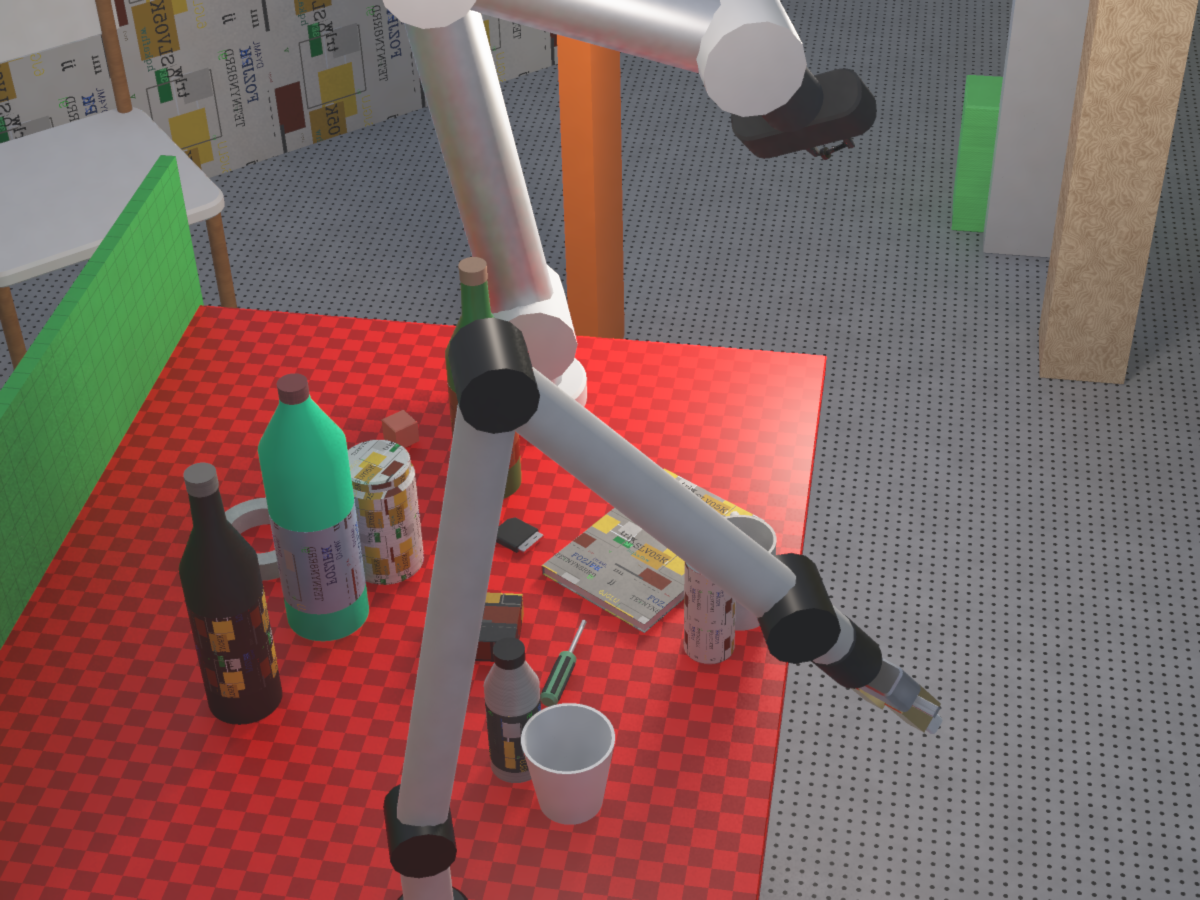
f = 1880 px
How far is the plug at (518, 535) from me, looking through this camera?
6.9ft
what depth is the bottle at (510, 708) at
5.8ft
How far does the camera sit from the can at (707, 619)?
6.3ft
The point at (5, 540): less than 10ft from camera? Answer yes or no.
yes
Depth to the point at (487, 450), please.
4.4ft
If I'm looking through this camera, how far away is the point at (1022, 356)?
11.8ft
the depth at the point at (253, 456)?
7.3ft
